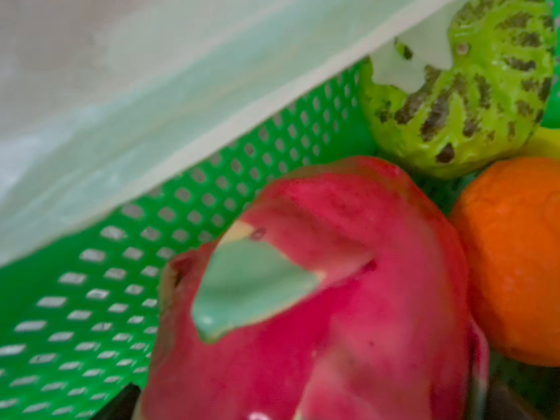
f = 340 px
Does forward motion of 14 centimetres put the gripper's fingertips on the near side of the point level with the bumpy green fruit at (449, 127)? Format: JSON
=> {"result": false}
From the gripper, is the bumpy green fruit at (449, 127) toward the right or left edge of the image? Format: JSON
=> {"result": "right"}
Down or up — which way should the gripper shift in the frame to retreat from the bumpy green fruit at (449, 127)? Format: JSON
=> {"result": "down"}
